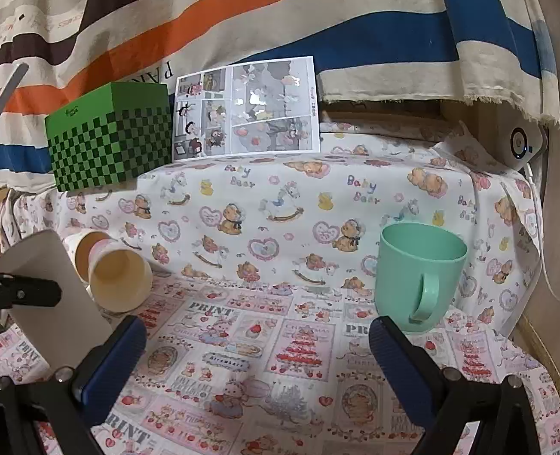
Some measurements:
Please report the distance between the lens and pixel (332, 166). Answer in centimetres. ~26.1 cm
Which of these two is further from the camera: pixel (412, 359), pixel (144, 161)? pixel (144, 161)
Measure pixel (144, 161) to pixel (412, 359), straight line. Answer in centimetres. ~36.2 cm
